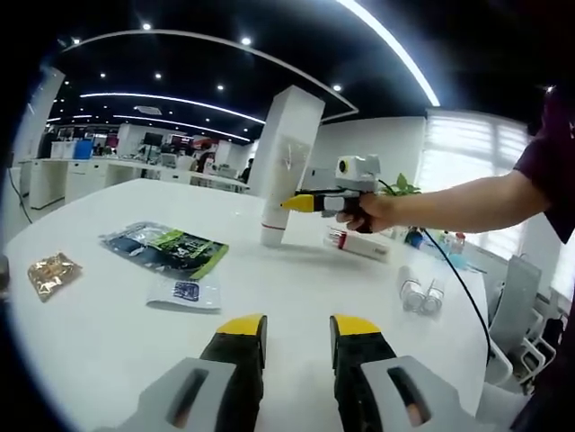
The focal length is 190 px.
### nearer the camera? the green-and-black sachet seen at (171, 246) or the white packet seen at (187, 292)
The white packet is in front.

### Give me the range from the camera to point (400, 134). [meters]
2.387 m.

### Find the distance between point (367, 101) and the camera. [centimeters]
Approximately 255.0 cm.

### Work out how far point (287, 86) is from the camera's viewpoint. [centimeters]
Its depth is about 280.5 cm.

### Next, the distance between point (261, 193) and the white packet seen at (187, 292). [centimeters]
I get 265.8 cm.

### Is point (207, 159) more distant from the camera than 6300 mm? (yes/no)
no

